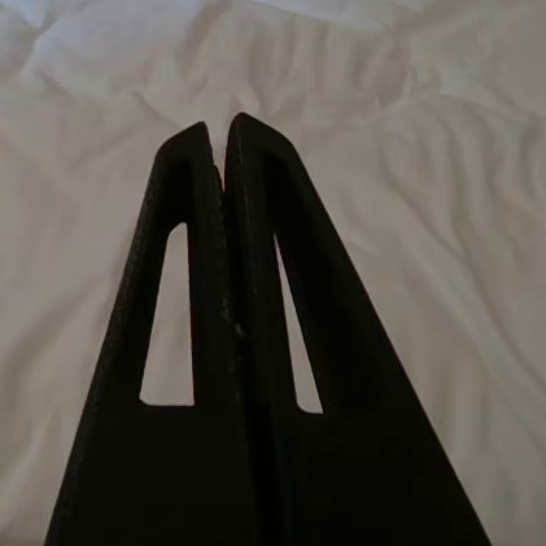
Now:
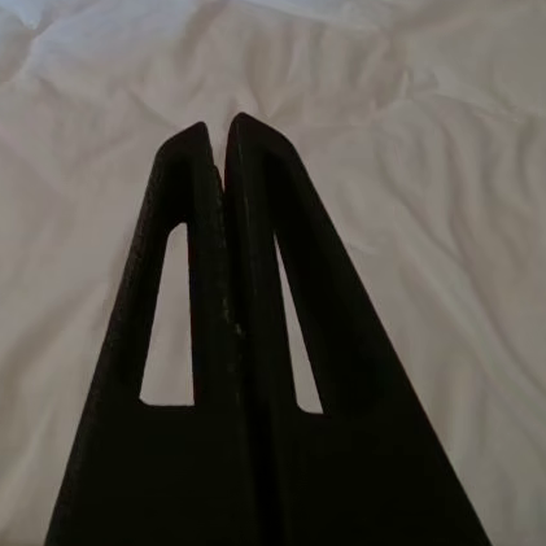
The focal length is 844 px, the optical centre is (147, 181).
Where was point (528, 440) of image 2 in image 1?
[531, 439]
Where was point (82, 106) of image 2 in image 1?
[85, 105]
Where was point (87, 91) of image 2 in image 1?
[90, 89]
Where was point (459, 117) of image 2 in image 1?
[463, 116]
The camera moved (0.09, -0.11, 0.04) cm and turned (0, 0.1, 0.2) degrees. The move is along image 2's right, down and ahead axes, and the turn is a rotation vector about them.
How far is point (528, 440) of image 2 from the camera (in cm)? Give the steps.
Match in image 1: (531, 439)
Lens distortion: small
With the camera's turn undone = (531, 439) rotated by (0, -0.1, -0.2) degrees = (530, 437)
Disparity in y = 437 - 440 = -3 px, too small to triangulate
Depth by eye ≈ 42.2 cm
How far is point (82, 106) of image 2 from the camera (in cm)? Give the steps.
Match in image 1: (85, 105)
Lens distortion: small
With the camera's turn undone = (85, 105) rotated by (0, -0.1, -0.2) degrees = (83, 105)
Disparity in x = 83 - 82 = 1 px, too small to triangulate
Depth by eye ≈ 61.5 cm
